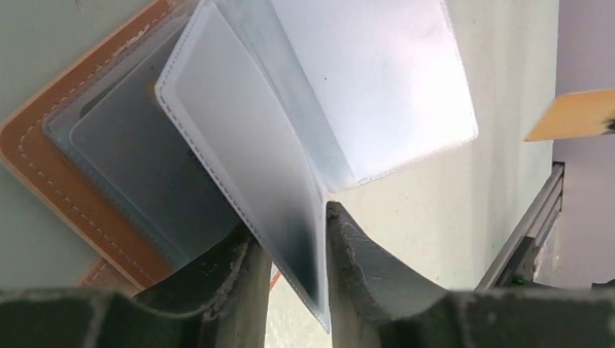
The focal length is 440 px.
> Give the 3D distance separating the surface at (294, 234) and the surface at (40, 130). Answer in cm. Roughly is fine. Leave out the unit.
7
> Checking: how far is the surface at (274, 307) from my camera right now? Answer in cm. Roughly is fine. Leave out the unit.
18
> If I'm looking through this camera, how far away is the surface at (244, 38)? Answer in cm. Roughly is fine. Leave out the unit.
14
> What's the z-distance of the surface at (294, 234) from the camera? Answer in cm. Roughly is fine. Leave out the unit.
13
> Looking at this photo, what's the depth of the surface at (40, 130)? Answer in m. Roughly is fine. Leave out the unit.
0.10
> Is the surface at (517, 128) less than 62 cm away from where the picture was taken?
yes
